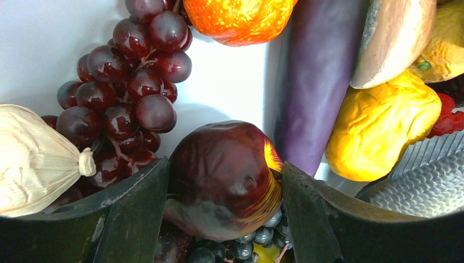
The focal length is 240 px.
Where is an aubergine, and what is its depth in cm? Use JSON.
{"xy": [317, 82], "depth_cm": 14.9}
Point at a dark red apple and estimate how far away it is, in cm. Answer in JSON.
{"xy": [224, 170], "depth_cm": 12.1}
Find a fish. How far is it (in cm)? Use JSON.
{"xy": [427, 175], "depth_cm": 15.8}
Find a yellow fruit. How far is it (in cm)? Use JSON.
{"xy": [383, 129], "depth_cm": 15.6}
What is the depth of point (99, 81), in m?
0.131
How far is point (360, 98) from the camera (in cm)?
16.6
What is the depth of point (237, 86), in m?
0.181
